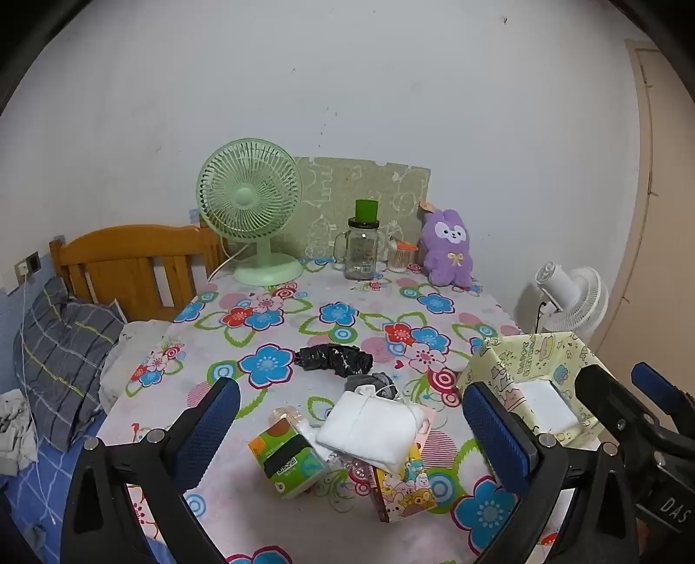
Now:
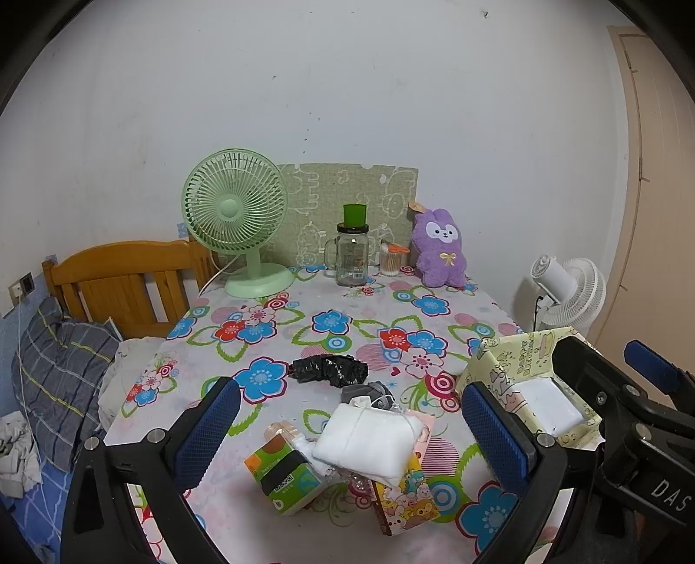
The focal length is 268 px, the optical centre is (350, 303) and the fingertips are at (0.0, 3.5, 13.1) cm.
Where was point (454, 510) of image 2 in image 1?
[450, 502]
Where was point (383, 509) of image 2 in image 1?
[382, 496]
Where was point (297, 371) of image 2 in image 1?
[304, 359]
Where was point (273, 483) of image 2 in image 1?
[276, 465]
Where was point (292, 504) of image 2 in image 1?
[293, 487]
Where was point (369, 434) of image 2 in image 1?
[373, 421]
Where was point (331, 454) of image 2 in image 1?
[335, 439]
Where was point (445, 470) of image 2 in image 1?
[444, 462]
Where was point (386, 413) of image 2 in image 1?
[390, 402]
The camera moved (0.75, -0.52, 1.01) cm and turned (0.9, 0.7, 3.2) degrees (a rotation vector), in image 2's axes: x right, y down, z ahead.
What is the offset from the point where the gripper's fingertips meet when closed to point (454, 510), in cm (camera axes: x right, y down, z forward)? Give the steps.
Same point in image 1: (450, 502)
Lens distortion: too large to triangulate
Estimated depth ≈ 19.0 cm
Right of the camera ≈ 10.3 cm
Down from the camera ≈ 20.5 cm
Offset = (right, down, depth) − fingertips = (10.3, 20.5, 19.0) − (0.0, 3.5, 13.1) = (10.3, 17.0, 5.9) cm
Is that point where the fingertips would close? no
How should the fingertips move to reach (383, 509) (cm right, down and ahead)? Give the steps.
Same point in image 1: (382, 496)
Lens distortion: too large to triangulate
Estimated depth ≈ 17.6 cm
Right of the camera ≈ 2.8 cm
Down from the camera ≈ 17.5 cm
Offset = (right, down, depth) − fingertips = (2.8, 17.5, 17.6) − (0.0, 3.5, 13.1) = (2.8, 14.0, 4.5) cm
Is that point where the fingertips would close? no
